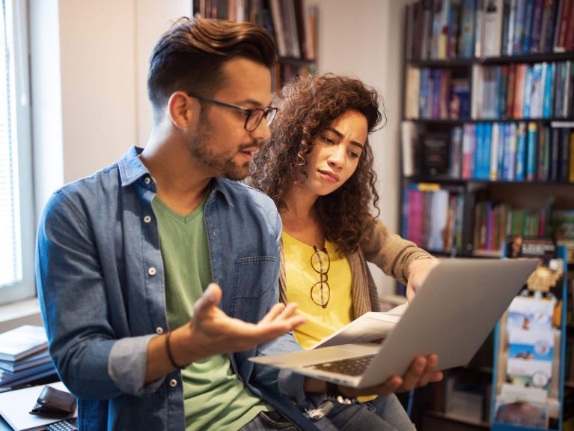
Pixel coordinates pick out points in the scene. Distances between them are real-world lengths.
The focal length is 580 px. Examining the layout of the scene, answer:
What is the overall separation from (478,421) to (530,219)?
1.09 metres

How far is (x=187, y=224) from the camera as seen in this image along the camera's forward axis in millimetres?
1238

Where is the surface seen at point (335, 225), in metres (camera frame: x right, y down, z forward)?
(0.15, 0.03, 1.75)

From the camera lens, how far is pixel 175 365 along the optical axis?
1.01 meters

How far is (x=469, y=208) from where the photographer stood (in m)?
3.21

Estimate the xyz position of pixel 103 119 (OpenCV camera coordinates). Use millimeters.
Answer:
(-657, -343, 2094)

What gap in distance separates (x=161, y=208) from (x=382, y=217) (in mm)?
2284

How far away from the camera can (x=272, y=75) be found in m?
2.73

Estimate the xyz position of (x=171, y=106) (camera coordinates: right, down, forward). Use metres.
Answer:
(-0.23, -0.21, 1.15)

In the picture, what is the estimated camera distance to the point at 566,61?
119 inches

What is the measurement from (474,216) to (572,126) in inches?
26.5

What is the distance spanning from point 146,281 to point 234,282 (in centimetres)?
21

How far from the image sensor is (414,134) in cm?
338

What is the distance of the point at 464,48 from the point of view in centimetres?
320

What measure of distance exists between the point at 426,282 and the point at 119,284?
57 cm

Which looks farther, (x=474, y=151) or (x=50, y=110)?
(x=474, y=151)

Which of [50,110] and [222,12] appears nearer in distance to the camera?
[50,110]

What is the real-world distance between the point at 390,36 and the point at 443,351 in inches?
96.6

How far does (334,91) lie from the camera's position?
170cm

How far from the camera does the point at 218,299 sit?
89 centimetres

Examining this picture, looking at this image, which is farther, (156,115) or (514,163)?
(514,163)

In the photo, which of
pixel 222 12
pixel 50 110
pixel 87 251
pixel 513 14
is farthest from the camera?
pixel 513 14

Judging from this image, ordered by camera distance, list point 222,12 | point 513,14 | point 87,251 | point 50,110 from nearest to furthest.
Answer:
point 87,251
point 50,110
point 222,12
point 513,14
